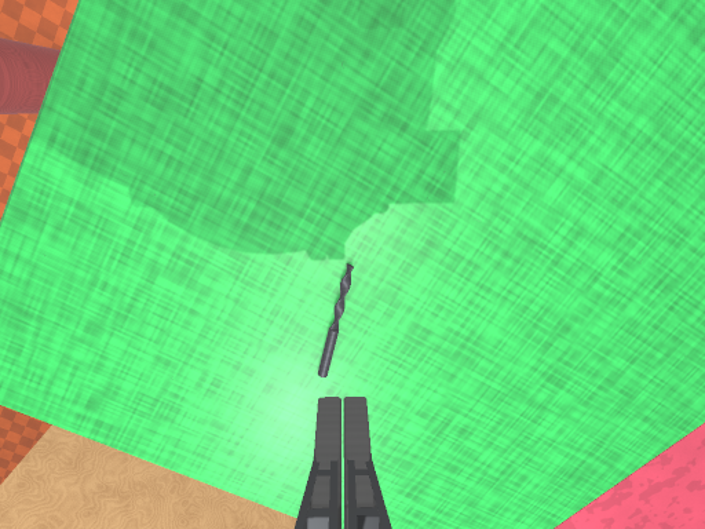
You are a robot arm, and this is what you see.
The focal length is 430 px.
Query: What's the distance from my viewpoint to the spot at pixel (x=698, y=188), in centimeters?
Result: Maybe 21.1 cm.
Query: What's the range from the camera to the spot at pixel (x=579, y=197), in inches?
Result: Approximately 8.3 in.
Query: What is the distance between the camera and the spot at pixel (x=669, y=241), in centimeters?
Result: The depth is 22.0 cm.
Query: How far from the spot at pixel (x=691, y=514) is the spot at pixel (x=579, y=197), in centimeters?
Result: 24.3 cm or so.
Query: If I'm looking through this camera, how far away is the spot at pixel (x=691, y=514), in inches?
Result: Looks like 11.4 in.
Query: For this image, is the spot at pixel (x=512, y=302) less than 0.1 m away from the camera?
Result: No
